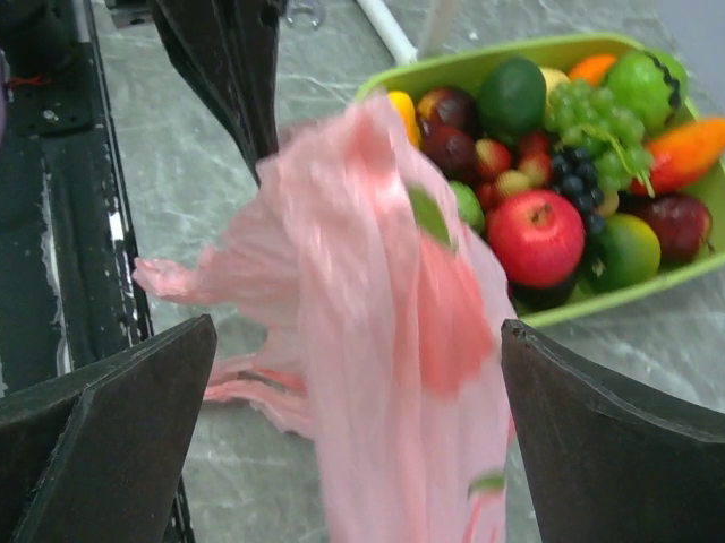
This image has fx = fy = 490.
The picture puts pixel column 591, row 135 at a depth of 42.5 cm.
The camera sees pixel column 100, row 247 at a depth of 47.5 cm.
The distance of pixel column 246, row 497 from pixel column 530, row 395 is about 36.4 cm.
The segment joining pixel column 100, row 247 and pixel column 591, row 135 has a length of 46.7 cm.
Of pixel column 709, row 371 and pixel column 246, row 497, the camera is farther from pixel column 709, row 371.
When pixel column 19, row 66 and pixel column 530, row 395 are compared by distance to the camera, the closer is pixel column 530, row 395.
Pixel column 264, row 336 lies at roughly 46.0 cm from the camera.
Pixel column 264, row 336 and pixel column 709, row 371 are 44.6 cm apart.
